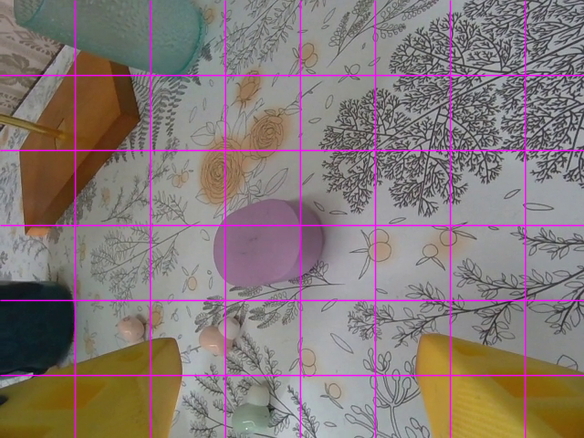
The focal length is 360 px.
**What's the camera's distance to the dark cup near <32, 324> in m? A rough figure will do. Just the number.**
0.30

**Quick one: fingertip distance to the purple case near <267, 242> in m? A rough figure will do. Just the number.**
0.08

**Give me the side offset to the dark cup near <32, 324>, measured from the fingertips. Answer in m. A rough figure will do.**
left 0.23

